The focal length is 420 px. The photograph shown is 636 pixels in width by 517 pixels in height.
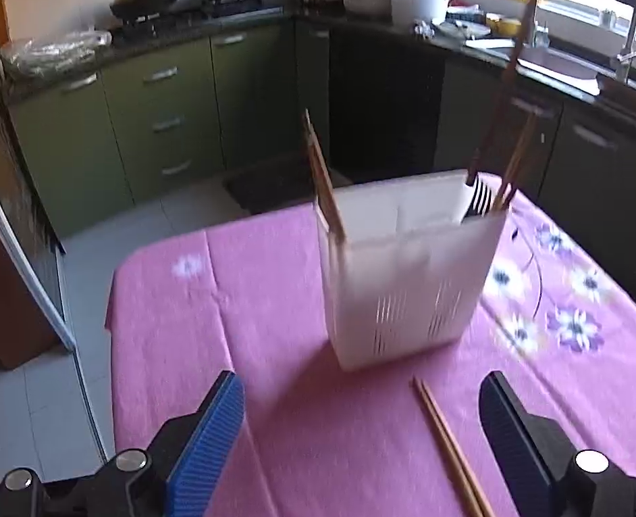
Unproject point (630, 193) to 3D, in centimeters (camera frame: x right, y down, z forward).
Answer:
(70.8, -15.9, 74.6)

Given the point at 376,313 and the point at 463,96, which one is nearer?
the point at 376,313

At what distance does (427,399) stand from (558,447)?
0.285 metres

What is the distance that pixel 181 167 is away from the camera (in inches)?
70.99

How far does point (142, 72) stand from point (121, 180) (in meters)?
0.483

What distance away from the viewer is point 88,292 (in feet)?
4.874

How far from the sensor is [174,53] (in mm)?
1462

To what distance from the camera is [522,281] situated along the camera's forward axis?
450 mm

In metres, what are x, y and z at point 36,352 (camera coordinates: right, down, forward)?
(-1.038, 0.323, 1.232)

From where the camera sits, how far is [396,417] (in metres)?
0.335

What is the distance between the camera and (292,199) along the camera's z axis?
1.853 m

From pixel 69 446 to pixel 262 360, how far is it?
3.448 ft

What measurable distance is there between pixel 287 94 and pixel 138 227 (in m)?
0.925

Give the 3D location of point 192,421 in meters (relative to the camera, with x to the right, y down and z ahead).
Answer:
(-0.031, 0.039, 0.092)

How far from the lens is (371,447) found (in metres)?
0.316

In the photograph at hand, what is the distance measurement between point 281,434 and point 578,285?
0.388 meters

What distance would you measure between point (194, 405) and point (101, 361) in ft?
3.638

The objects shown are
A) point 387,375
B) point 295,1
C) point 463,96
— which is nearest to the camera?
point 387,375

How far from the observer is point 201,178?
6.243ft

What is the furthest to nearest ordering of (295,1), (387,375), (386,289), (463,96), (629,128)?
(295,1) → (463,96) → (629,128) → (387,375) → (386,289)

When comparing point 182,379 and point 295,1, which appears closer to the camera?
point 182,379

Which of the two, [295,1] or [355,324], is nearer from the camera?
[355,324]

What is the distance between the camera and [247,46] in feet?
5.296
